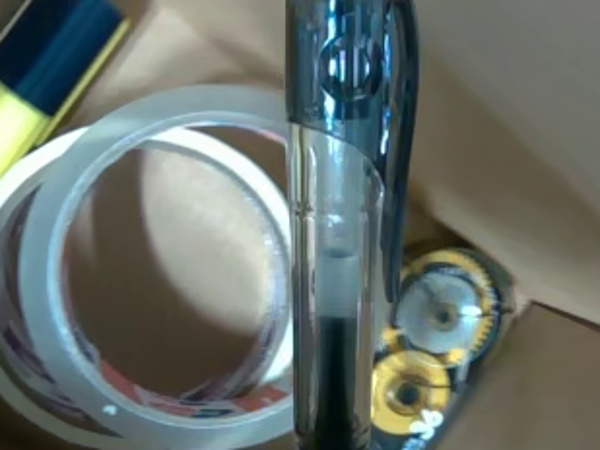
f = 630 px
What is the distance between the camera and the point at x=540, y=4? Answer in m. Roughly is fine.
Roughly 0.11 m from the viewpoint.
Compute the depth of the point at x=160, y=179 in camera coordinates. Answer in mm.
It's 188 mm away.
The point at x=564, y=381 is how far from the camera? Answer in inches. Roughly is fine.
Roughly 7 in.
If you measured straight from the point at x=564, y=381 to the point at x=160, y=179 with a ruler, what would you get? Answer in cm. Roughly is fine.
~13 cm
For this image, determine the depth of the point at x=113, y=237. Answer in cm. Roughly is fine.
It's about 19 cm away.
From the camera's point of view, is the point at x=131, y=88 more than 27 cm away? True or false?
False
